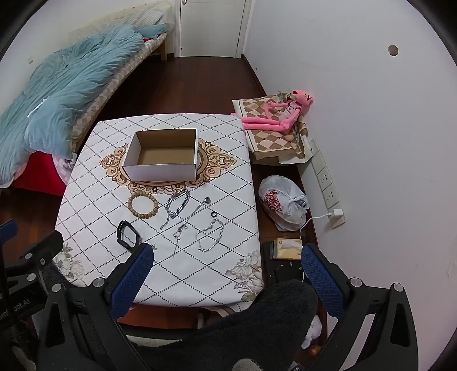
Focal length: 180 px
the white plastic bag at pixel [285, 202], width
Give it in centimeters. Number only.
20.2
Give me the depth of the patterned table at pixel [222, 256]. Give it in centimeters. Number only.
36.6
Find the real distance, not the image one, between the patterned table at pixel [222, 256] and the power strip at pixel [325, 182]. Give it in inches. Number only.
24.3
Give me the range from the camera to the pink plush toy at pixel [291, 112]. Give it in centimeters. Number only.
81.8
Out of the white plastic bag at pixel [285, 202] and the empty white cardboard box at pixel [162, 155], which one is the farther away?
white plastic bag
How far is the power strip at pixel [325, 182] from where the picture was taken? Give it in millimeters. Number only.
724
